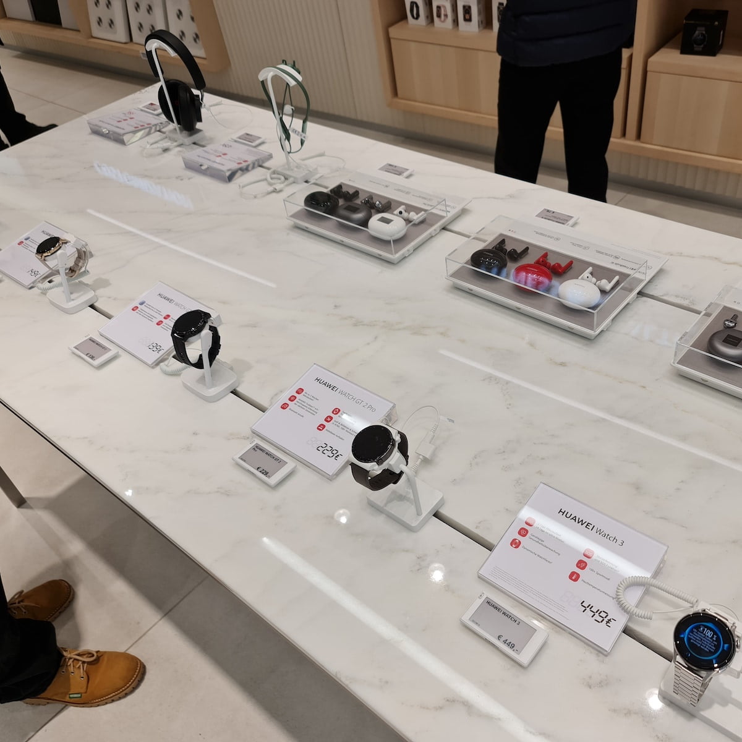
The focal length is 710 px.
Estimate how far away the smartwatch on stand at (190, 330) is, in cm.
98.1
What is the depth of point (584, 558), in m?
0.719
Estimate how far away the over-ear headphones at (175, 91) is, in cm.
158.8
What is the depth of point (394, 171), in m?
1.422
